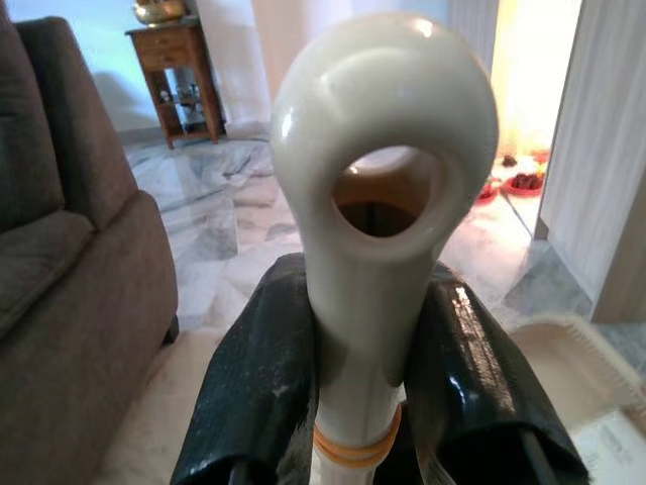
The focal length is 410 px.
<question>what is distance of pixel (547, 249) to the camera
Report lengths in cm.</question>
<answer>~134.3 centimetres.</answer>
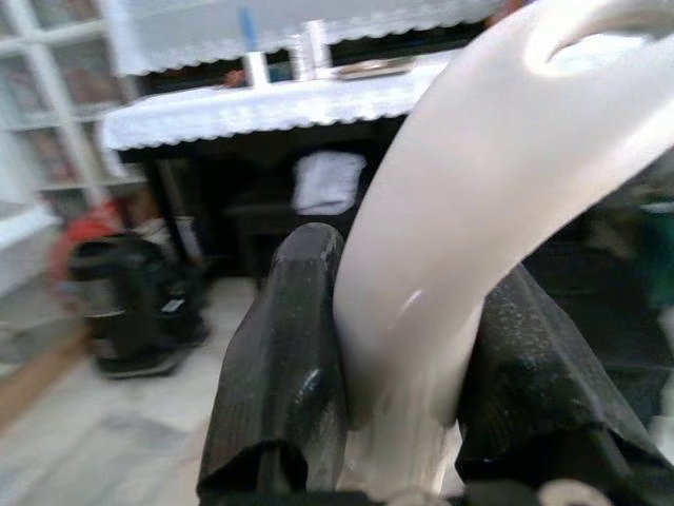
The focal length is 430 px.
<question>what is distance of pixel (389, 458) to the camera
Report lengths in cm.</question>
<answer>~7.2 centimetres.</answer>
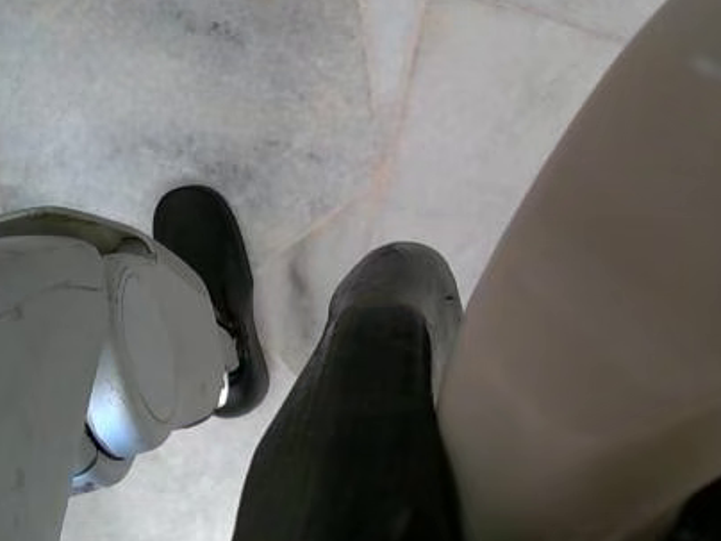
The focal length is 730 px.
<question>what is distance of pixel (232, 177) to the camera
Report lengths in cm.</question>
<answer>~63.3 centimetres.</answer>
